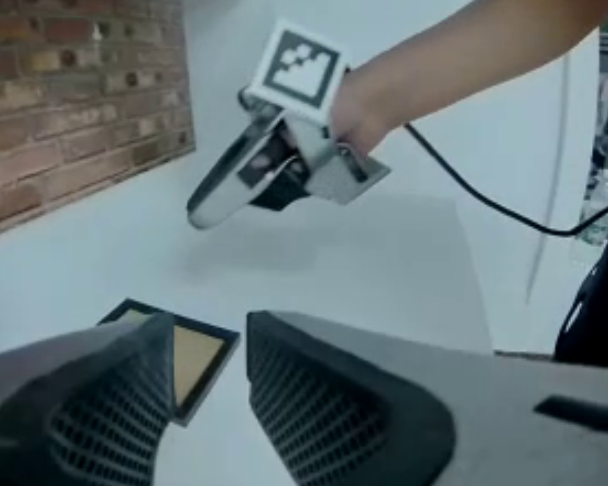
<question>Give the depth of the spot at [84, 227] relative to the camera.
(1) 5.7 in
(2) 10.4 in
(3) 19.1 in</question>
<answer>3</answer>
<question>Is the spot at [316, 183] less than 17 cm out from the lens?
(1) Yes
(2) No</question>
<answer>2</answer>
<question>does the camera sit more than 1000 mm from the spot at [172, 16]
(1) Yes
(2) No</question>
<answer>2</answer>
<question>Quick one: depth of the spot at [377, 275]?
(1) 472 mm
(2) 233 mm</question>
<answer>1</answer>
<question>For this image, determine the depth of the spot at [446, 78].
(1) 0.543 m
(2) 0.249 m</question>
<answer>2</answer>
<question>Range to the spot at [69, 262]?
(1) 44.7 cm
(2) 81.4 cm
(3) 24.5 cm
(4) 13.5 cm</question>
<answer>1</answer>
